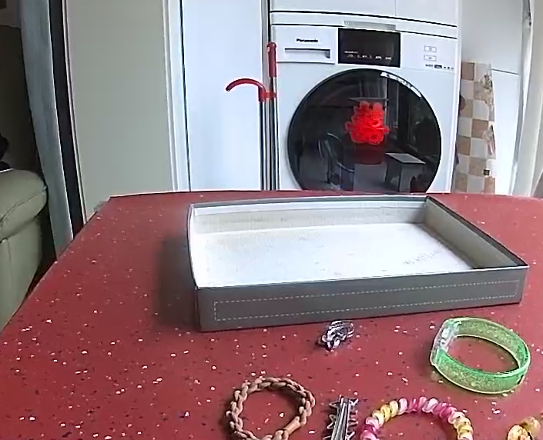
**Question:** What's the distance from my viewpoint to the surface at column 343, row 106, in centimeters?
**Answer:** Roughly 144.4cm from the viewpoint.

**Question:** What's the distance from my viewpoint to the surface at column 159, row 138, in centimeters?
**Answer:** Roughly 117.8cm from the viewpoint.

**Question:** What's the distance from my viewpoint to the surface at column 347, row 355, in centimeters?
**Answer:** Roughly 32.1cm from the viewpoint.

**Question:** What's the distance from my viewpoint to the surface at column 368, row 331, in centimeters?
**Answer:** Roughly 35.1cm from the viewpoint.

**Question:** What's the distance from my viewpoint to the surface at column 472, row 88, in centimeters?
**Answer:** Roughly 149.4cm from the viewpoint.

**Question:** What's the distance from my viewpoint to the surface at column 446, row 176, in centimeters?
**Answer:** Roughly 153.4cm from the viewpoint.

